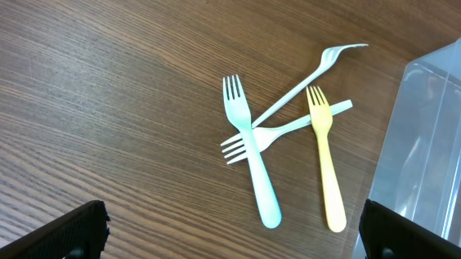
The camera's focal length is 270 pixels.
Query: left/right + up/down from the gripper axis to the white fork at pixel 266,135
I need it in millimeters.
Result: Move the gripper 32 millimeters right and 62 millimeters down.
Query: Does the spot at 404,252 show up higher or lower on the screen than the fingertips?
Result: In the camera image, the spot at 404,252 appears lower than the fingertips.
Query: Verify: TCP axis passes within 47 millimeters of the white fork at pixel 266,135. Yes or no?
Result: no
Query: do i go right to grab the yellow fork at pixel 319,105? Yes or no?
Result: yes
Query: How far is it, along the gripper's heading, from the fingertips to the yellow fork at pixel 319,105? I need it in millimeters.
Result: 197 millimeters in the pointing direction.
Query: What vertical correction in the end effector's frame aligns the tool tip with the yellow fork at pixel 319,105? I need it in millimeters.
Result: Shift 42 millimeters down.
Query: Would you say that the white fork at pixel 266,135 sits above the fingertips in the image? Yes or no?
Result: Yes.
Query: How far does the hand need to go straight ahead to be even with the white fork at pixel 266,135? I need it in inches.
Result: 6.6 inches.
